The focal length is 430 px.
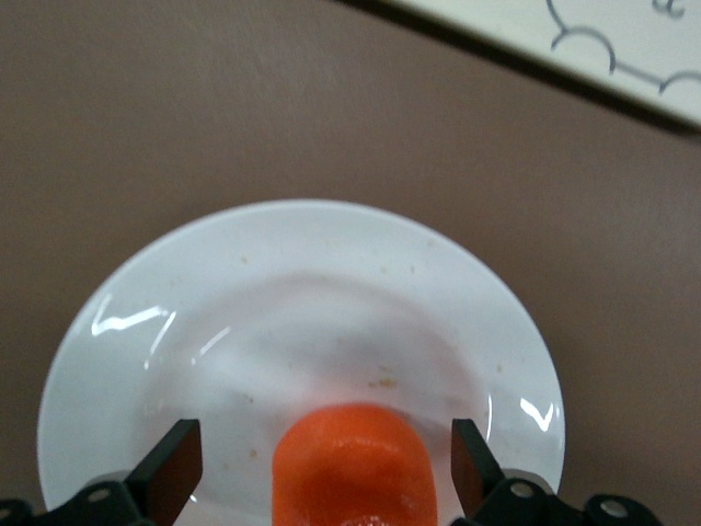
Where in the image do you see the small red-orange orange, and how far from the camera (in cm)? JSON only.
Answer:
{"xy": [353, 460], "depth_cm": 16.3}

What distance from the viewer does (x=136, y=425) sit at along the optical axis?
0.192 meters

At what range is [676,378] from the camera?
22.3 centimetres

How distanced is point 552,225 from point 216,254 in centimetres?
15.6

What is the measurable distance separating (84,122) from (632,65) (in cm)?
24.4

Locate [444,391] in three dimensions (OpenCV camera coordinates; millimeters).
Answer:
(43, 59, 203)

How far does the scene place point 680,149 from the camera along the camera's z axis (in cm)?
20.2

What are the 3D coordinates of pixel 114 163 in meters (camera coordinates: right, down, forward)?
(-0.108, -0.047, 0.190)

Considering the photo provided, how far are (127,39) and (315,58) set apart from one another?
8.1 cm

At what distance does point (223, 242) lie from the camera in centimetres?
16.6

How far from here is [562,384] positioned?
220 mm

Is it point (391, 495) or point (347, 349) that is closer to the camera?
point (391, 495)

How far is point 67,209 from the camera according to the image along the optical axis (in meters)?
0.193

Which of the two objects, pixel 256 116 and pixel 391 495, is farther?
pixel 256 116

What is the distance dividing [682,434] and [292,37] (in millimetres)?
285

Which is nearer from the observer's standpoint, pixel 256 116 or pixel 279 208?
pixel 279 208

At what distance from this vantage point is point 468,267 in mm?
172

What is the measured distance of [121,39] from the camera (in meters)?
0.182
